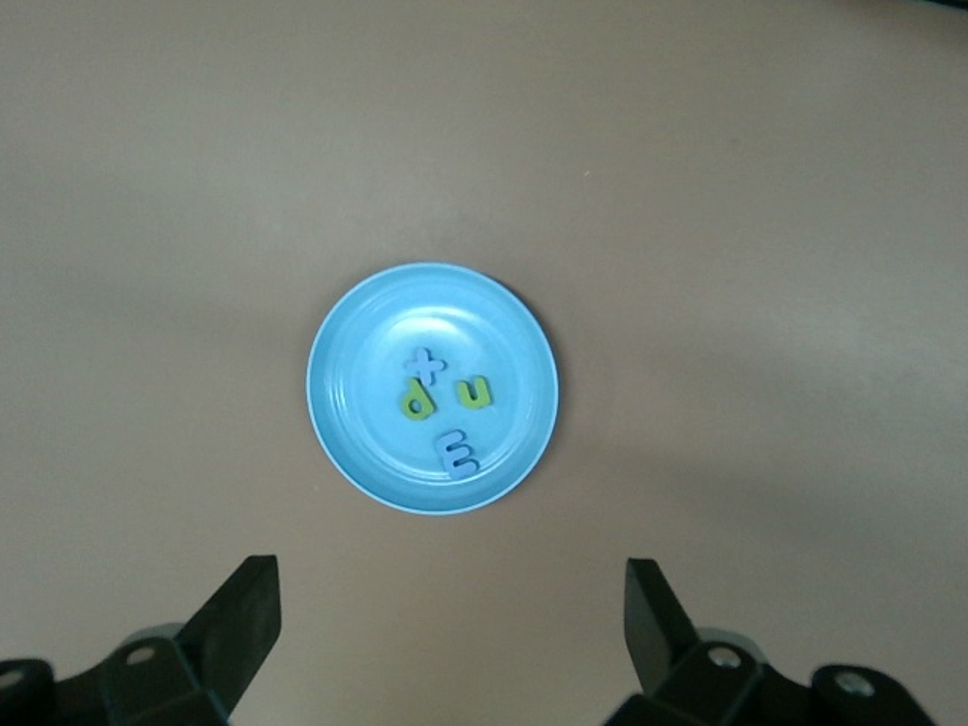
distance camera the blue plate at x=431, y=377
Give it in centimeters. Tell me briefly. -> In this image, the depth of the blue plate at x=431, y=377 is roughly 47.2 cm.
Give your best guess for how wide the blue plate at x=431, y=377 is. Give it in centimeters. Tell me briefly. -> To fit around the blue plate at x=431, y=377, the fingers should spread 19.8 cm.
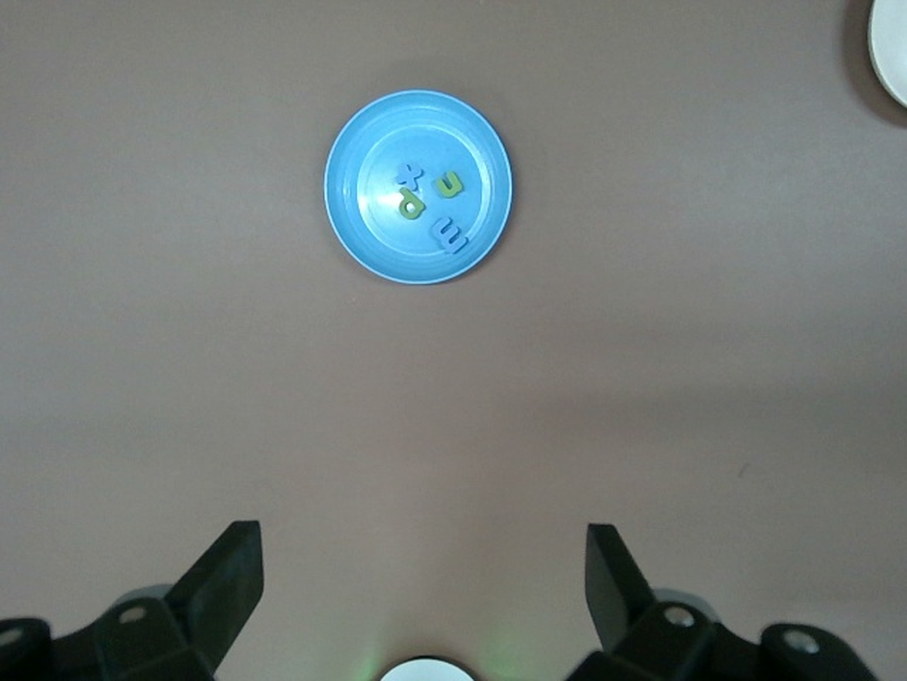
distance camera the blue plate at x=417, y=173
Give it in centimeters. Tell me briefly. -> In this image, the depth of the blue plate at x=417, y=173 is roughly 59.5 cm.
